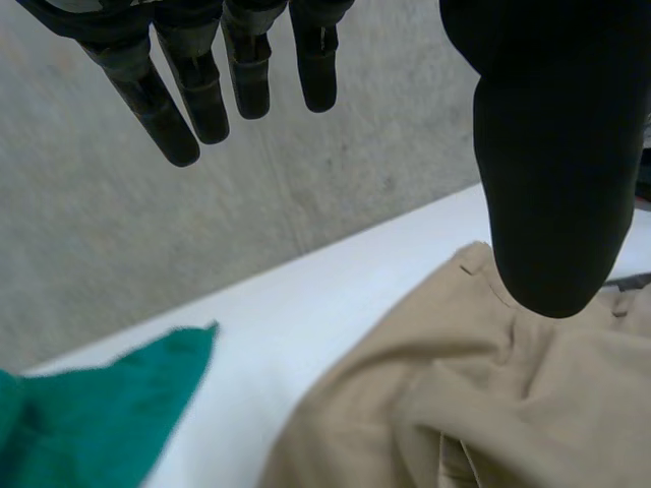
What margin of depth does pixel [303, 380] have over pixel [614, 365], in mm? A rough figure will do. Number only. 146
depth from camera for pixel [410, 258]
Give it in mm. A rough figure will do. Number only. 633
If you stretched a string from pixel [396, 23] straight to pixel [256, 237], how long would it be, in mm? A rough figure will do. Number only. 466
Estimate, in the real 3D scene, the distance from pixel [402, 154] to pixel [303, 380]. Give it in mm. A rough figure will do. Number only. 518
what is distance of pixel [256, 237] to the camera
Give it in mm. A rough figure will do. Number only. 719
